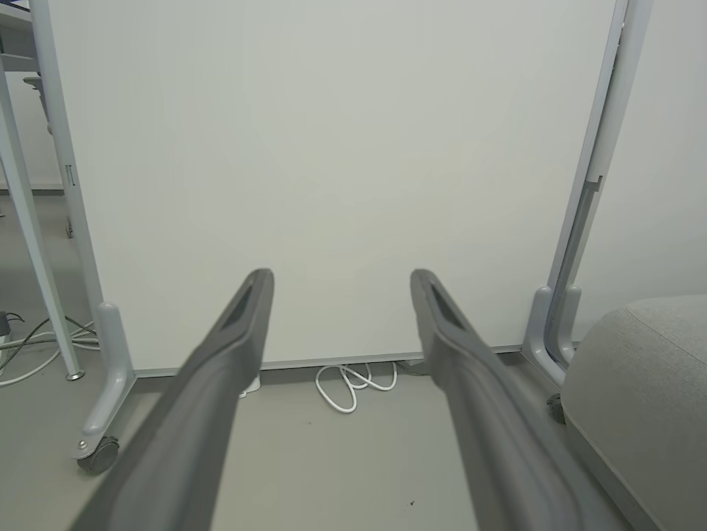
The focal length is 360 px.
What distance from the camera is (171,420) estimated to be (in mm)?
62

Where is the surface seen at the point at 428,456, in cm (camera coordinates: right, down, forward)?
(14.4, 36.6, 69.4)

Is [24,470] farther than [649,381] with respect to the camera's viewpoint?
Yes

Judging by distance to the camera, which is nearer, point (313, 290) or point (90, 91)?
point (90, 91)

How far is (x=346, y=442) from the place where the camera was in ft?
2.346

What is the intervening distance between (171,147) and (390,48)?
0.411 meters

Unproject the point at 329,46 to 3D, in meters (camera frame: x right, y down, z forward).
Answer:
(-0.039, -0.363, 0.581)

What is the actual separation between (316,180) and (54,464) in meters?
0.708

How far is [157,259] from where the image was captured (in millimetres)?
683

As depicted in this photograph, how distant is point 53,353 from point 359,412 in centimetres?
81.5

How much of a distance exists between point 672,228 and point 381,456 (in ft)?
2.768

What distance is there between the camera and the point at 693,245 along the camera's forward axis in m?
0.852

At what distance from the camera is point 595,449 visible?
573mm

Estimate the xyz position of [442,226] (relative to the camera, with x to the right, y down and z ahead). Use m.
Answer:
(0.184, -0.081, 0.743)

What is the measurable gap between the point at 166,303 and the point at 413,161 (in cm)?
56.3

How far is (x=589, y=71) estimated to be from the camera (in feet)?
2.156

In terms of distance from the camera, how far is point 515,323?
2.873 ft

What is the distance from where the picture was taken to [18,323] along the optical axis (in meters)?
1.022

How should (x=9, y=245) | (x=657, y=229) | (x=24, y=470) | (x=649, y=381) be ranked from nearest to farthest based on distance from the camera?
1. (x=649, y=381)
2. (x=24, y=470)
3. (x=657, y=229)
4. (x=9, y=245)

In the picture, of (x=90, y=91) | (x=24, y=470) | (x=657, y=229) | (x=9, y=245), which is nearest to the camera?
(x=90, y=91)

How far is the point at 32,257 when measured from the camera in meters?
0.754

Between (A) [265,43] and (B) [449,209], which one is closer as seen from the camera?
(A) [265,43]

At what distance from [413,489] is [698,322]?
1.684 ft
